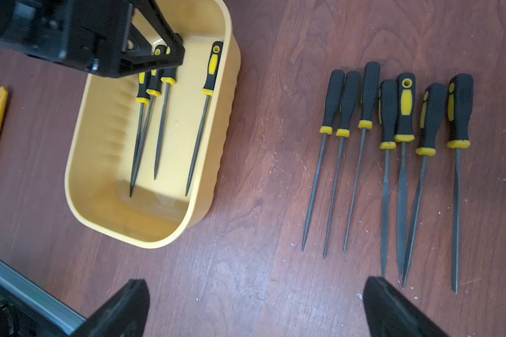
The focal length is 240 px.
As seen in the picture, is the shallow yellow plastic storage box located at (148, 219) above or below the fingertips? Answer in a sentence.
The shallow yellow plastic storage box located at (148, 219) appears above the fingertips in the picture.

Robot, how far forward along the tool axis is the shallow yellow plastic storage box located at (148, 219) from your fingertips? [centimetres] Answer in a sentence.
The gripper's remaining advance to be level with the shallow yellow plastic storage box located at (148, 219) is 15.7 centimeters.

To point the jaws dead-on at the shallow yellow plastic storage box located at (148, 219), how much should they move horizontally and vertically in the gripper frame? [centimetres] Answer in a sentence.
The in-plane displacement from the gripper axis to the shallow yellow plastic storage box located at (148, 219) amounts to 12.9 centimeters left and 9.7 centimeters down.

